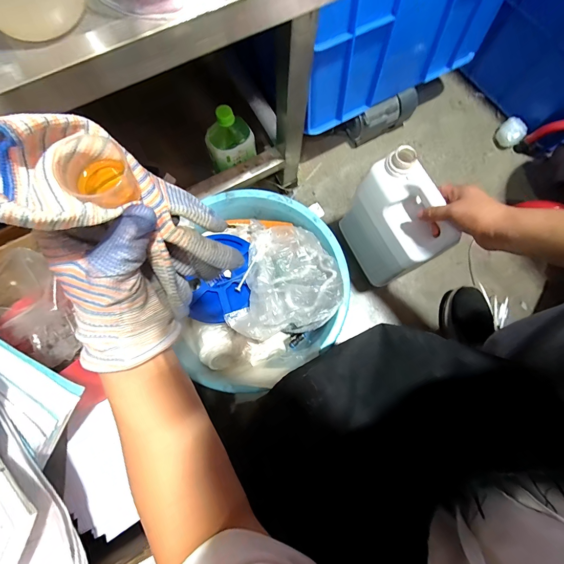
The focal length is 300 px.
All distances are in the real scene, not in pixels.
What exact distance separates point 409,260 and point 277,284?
0.223 meters

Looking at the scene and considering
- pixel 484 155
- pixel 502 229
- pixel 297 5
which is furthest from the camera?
pixel 484 155

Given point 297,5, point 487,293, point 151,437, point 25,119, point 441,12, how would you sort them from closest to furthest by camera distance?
point 25,119
point 151,437
point 297,5
point 441,12
point 487,293

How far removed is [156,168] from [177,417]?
2.176ft

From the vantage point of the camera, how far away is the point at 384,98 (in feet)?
2.183

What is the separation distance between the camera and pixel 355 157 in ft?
2.475

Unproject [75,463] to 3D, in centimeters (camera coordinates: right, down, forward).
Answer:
(-28.9, 25.4, 41.8)

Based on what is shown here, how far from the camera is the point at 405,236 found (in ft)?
1.584

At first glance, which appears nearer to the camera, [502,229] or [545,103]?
[502,229]

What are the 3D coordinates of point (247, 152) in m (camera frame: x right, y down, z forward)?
(-0.070, -0.262, 0.603)

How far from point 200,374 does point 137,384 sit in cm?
28.4

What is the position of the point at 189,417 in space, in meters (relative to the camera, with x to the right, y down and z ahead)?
(-0.080, 0.117, 0.258)

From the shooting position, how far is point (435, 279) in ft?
2.220

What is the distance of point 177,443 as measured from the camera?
24.6cm

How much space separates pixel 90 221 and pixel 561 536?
319 mm

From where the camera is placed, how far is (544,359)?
43.1 cm

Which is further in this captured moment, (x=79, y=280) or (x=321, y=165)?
(x=321, y=165)

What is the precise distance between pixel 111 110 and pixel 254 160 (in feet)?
1.140

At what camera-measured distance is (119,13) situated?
26.6cm

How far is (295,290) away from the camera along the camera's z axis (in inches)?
19.02

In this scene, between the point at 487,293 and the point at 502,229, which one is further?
the point at 487,293

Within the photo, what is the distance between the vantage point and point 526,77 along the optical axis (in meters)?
0.758

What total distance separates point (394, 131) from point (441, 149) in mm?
130
